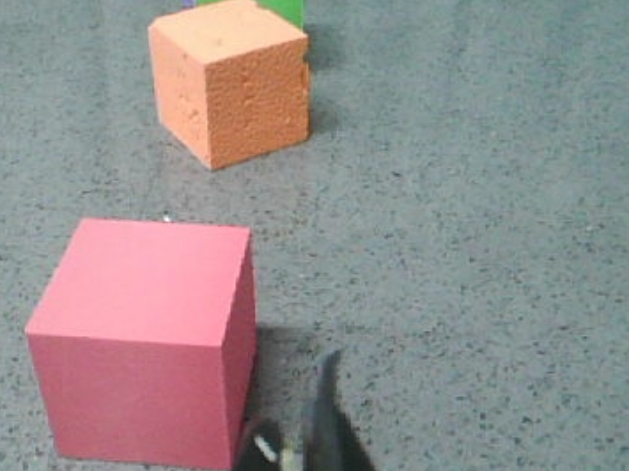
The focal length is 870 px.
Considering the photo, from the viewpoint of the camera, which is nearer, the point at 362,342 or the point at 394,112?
the point at 362,342

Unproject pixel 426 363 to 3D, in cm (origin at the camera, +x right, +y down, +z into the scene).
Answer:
(4.3, 5.0, 33.8)

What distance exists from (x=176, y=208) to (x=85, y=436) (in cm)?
15.3

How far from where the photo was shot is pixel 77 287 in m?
0.281

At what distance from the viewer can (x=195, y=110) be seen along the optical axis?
1.432 feet

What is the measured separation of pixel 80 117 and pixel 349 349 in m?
0.235

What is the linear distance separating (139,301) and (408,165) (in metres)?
0.212

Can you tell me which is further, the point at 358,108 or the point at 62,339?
the point at 358,108

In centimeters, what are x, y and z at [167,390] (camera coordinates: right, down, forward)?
(-4.7, 4.9, 27.4)

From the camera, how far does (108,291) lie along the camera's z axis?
0.280m

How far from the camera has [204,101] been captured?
0.423m

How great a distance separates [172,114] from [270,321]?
0.158m

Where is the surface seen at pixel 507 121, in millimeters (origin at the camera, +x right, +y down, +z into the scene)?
(106, -63, 486)

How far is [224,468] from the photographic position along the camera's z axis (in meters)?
0.296

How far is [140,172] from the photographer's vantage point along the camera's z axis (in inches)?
17.52

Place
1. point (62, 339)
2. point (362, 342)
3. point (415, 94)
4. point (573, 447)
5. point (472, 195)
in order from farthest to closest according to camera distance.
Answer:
point (415, 94) > point (472, 195) > point (362, 342) > point (573, 447) > point (62, 339)

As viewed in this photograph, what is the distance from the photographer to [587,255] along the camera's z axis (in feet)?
1.283

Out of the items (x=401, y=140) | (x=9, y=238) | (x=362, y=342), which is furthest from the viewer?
(x=401, y=140)

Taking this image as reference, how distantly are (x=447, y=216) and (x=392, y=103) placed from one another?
11.2 centimetres

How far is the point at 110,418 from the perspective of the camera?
11.21 inches

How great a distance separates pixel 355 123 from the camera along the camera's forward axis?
0.486m

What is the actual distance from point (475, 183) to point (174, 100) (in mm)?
161

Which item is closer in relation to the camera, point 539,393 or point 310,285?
point 539,393
